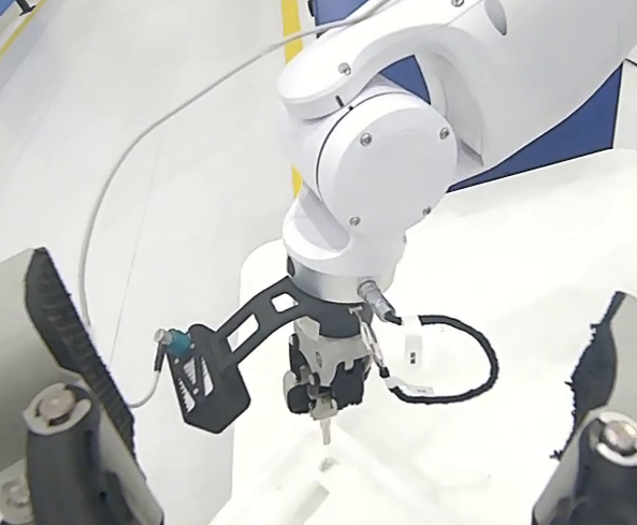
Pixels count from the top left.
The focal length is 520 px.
<question>Let me check the distance from the point at (222, 33) to the point at (541, 229). Report lengths in meters. Leave out the unit.</question>
<answer>2.735</answer>
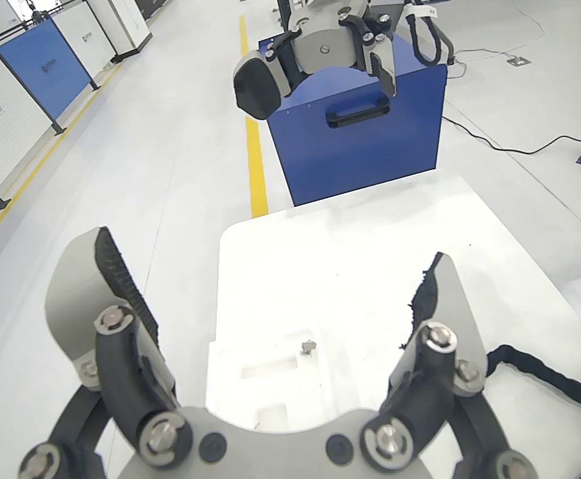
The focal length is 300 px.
<question>Let me check the distance from the point at (1, 329) to the key near (307, 347). Report lengths in meters. Leave out the unit.</question>
<answer>1.997</answer>
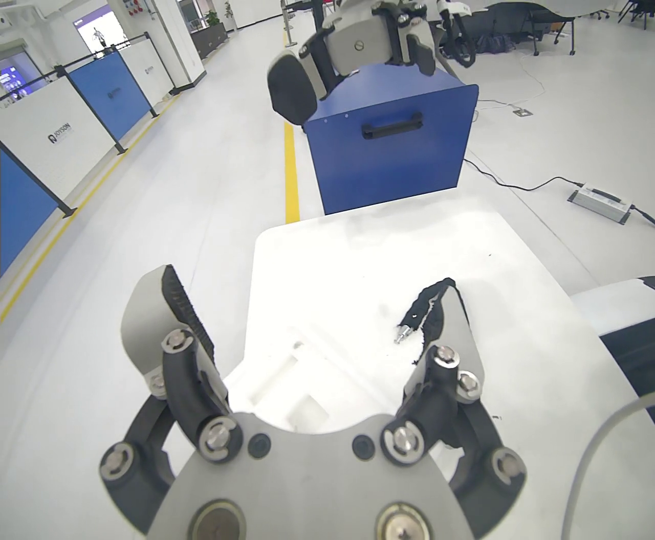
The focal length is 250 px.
<question>Let me check the distance from the blue cabinet near (388, 163) to the point at (376, 78). Report lengths in meters. Leave out the unit.</question>
<answer>0.271</answer>
